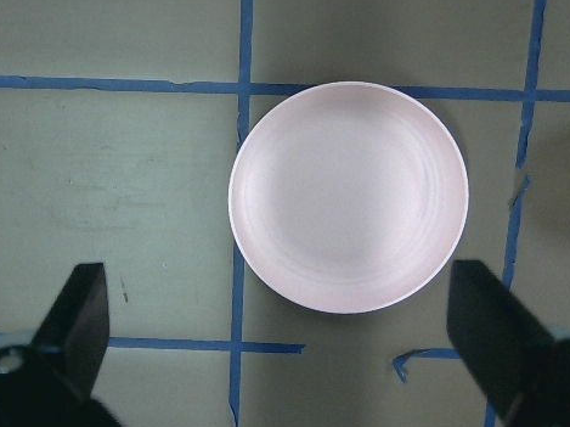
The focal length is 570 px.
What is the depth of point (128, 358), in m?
0.528
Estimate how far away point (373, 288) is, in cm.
50.2
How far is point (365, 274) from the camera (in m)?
0.503
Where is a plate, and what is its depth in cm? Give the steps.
Location: (349, 187)
Edges: (264, 281), (431, 113)
Size in the image = sqrt((431 - 264)^2 + (281 - 113)^2) = 237 px
Real size: about 19.8 cm
Depth = focal length * real size / size in the image = 570 * 19.8 / 237 = 47.6 cm
